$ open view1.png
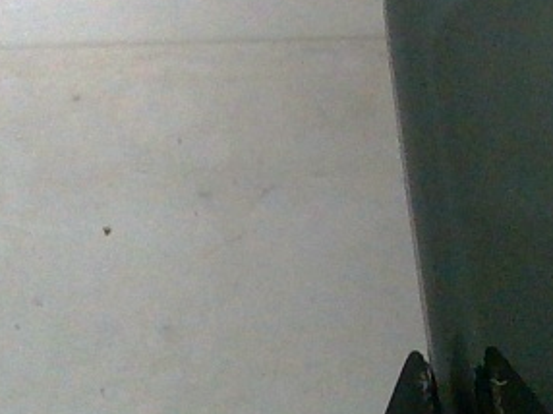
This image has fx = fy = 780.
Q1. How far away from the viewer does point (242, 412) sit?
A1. 208 millimetres

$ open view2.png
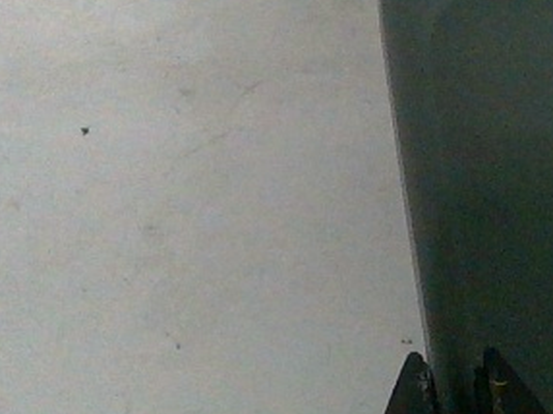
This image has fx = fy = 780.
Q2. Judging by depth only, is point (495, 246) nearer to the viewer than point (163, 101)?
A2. Yes

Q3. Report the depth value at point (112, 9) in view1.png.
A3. 310 millimetres

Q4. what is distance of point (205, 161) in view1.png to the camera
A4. 274 millimetres

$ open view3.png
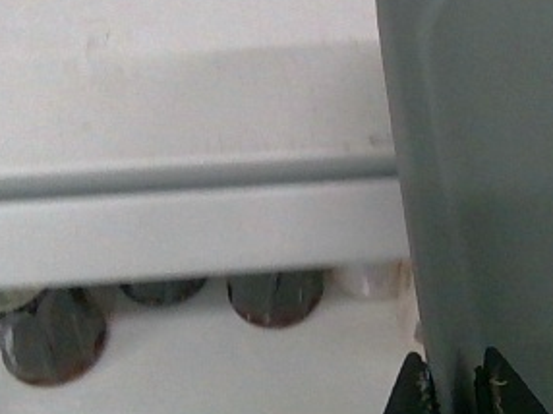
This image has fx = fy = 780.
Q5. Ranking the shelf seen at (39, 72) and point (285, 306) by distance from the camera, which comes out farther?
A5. Point (285, 306)

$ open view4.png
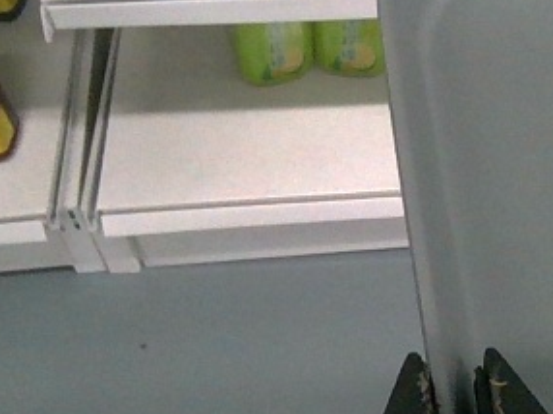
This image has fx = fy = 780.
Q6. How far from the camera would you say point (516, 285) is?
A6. 112 millimetres

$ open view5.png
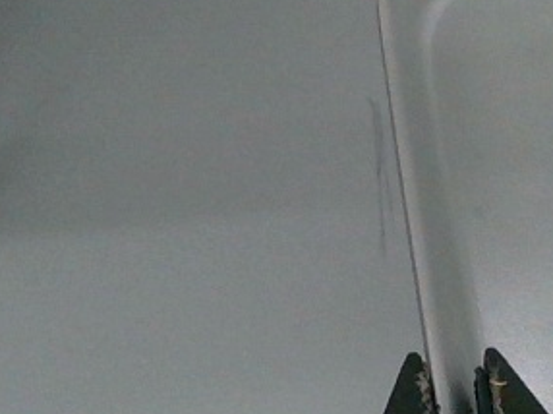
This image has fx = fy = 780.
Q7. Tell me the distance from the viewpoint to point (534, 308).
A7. 109 millimetres

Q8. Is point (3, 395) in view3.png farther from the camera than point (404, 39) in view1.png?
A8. Yes

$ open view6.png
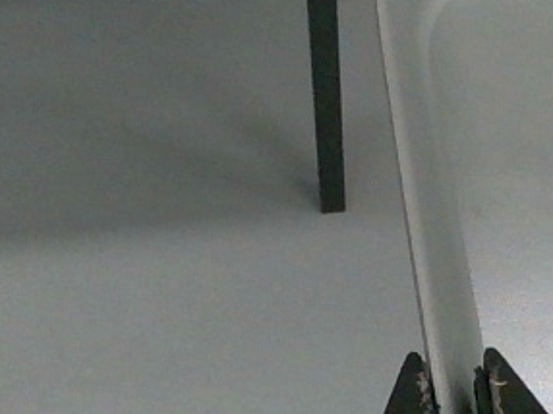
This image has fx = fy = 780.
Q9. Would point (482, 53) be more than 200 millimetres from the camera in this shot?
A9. No

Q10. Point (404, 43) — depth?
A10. 137 millimetres

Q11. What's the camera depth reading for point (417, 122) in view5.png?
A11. 132 millimetres

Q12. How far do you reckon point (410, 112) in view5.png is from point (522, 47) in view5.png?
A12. 27 millimetres

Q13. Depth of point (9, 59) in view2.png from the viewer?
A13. 269 millimetres

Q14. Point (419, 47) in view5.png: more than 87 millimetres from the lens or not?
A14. Yes

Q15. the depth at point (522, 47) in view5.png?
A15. 139 millimetres

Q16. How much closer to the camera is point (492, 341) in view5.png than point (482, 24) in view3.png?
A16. 37 millimetres

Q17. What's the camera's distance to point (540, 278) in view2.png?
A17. 114 millimetres

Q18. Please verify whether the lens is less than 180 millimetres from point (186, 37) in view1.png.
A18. No

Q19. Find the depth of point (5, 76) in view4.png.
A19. 1071 millimetres

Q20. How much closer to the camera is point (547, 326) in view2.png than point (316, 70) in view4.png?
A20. 924 millimetres

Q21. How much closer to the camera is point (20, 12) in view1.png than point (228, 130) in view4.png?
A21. 677 millimetres

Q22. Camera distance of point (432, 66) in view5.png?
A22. 139 millimetres

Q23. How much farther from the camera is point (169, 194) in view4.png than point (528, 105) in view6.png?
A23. 809 millimetres

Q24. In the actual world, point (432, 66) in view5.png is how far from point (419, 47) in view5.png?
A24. 5 millimetres

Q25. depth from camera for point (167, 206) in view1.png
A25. 261 millimetres

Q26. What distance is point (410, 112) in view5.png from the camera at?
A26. 132 millimetres

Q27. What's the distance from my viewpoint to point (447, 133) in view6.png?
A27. 129 millimetres

